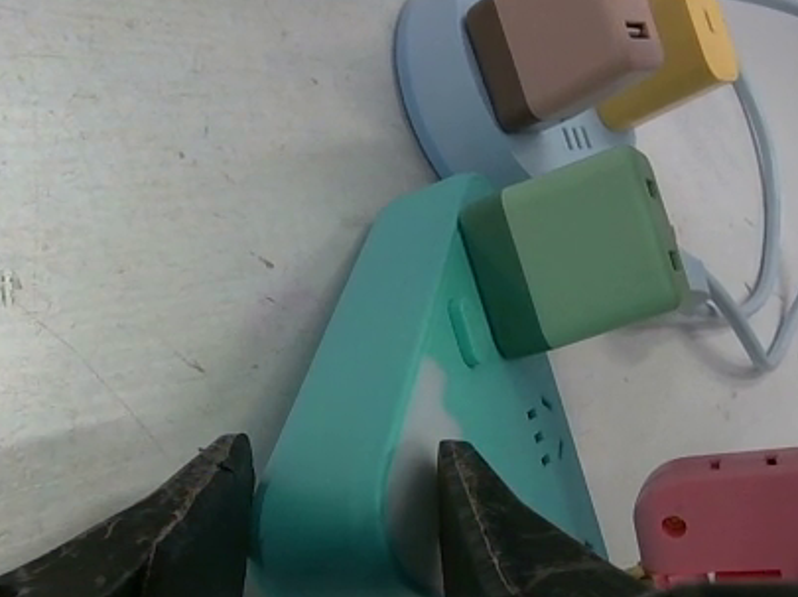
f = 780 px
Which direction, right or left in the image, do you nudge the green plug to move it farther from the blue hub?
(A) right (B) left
A

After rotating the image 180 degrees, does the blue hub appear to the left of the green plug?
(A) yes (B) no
B

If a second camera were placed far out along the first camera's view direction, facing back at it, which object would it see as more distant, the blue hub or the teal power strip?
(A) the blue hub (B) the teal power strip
B

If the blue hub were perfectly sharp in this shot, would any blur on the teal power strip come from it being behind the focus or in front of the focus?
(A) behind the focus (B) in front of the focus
B

